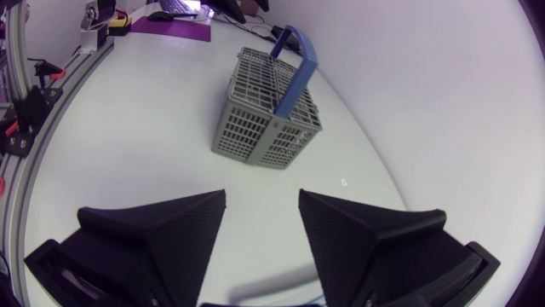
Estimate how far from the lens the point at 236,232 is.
Approx. 24.9 cm
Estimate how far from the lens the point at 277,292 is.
Approx. 20.7 cm
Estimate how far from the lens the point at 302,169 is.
Approx. 39.0 cm
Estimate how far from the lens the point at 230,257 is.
Approx. 22.0 cm
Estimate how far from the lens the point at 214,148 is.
Approx. 31.9 cm
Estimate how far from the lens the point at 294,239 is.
Approx. 27.6 cm
